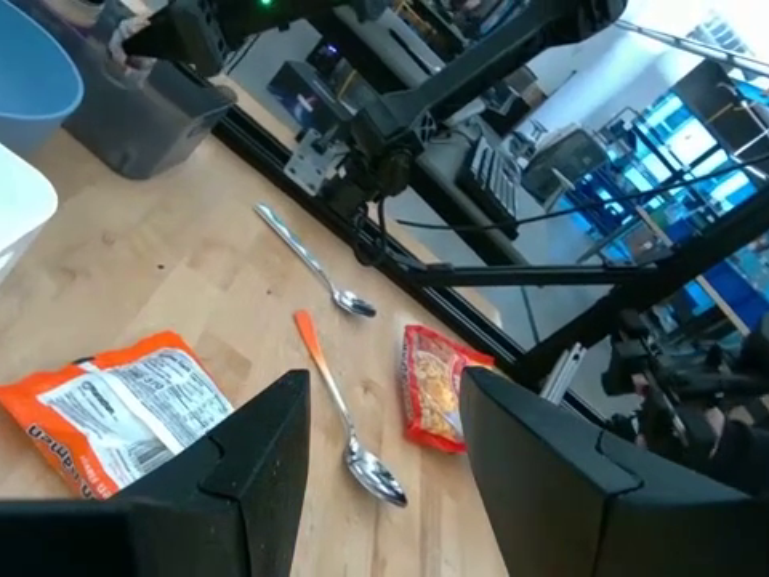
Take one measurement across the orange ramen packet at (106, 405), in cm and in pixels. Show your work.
Real size ~ 10.7 cm
Edges: (42, 451), (188, 347)
Apparent size = sqrt((188 - 42)**2 + (451 - 347)**2) = 179 px
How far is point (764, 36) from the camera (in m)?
3.71
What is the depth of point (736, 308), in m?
3.54
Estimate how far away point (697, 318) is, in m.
4.17
